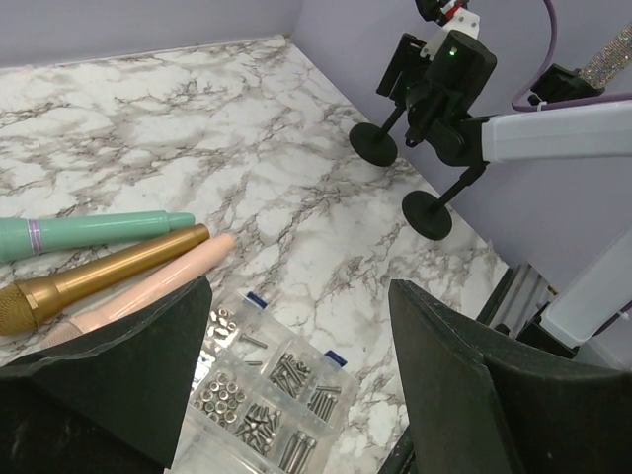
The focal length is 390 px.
- Gripper fingertips to the pink microphone located at (198, 261), straight line: at most 16 centimetres?
- No
- Horizontally, is the green microphone located at (25, 237) to the left or right of the gripper in the frame?
- Left
